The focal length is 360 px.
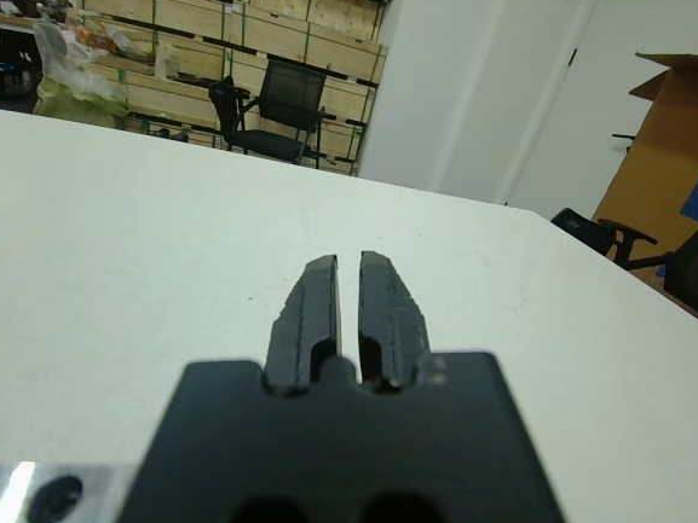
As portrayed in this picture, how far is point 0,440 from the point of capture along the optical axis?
0.128 meters

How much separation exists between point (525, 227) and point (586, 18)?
2.348m

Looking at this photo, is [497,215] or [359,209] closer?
[359,209]

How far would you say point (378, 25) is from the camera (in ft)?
7.458

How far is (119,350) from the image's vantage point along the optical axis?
0.178m

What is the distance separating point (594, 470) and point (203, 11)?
2.789 m

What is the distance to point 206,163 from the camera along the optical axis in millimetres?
478

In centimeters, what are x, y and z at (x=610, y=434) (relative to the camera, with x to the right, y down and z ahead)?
(15.1, 10.0, 20.1)

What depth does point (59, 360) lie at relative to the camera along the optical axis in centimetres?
16.5

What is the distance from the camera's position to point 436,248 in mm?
396

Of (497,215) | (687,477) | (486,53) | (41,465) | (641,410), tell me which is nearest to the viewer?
(41,465)

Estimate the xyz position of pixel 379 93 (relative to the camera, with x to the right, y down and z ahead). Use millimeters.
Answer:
(189, -1051, 2288)

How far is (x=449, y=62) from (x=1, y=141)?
7.711 ft

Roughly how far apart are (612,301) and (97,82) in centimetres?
246.6

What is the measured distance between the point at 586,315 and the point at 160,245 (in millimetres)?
375

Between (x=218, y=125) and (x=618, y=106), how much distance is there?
2211 mm

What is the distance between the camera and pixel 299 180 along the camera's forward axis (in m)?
0.510

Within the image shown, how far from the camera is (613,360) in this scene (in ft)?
0.900

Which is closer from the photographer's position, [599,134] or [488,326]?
[488,326]

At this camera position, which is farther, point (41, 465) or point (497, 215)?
point (497, 215)

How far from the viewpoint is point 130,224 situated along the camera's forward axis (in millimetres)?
292

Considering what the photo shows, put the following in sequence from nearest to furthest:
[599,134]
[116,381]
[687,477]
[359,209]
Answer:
[116,381]
[687,477]
[359,209]
[599,134]

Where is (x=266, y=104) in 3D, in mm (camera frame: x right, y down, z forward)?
(-493, -942, 2192)
